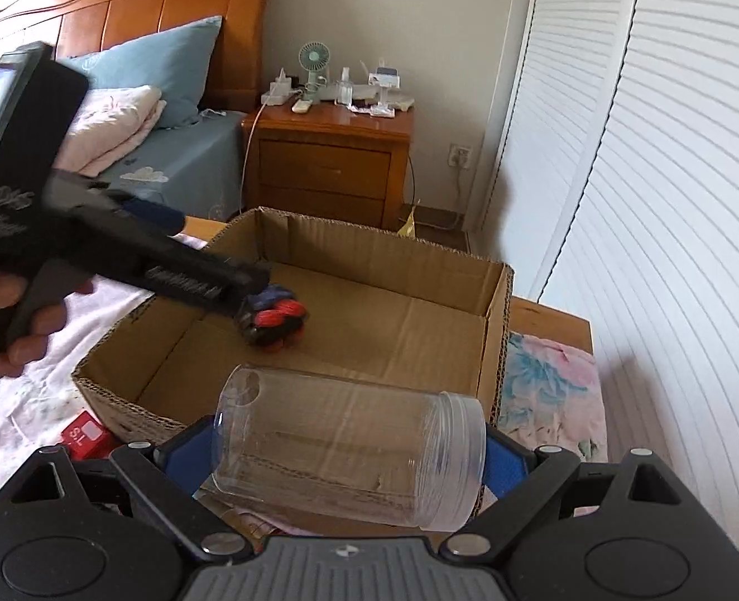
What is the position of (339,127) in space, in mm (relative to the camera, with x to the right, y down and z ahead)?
(-76, -469, 1054)

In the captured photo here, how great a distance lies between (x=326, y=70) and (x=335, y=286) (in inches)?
45.08

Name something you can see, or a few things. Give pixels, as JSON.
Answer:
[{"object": "clear plastic jar", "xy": [349, 454]}]

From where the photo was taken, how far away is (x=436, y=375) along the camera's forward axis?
0.325 meters

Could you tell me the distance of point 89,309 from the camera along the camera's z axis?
359 mm

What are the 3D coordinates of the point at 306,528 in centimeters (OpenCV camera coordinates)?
(-3.5, 13.0, 21.2)

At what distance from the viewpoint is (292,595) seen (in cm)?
4.3

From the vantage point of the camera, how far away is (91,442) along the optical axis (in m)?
0.225

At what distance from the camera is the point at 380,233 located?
369 mm

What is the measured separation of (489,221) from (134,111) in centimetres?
119.8

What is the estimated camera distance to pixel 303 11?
1.145 m

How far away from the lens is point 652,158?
1.414ft

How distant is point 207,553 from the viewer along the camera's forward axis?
0.164 feet

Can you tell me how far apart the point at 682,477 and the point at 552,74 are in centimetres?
95.1

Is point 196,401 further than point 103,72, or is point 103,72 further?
point 103,72

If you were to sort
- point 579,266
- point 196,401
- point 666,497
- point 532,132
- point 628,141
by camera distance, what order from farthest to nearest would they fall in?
point 532,132 > point 579,266 > point 628,141 > point 196,401 > point 666,497

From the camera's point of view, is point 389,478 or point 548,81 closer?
point 389,478

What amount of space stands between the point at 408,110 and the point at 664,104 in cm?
96.1
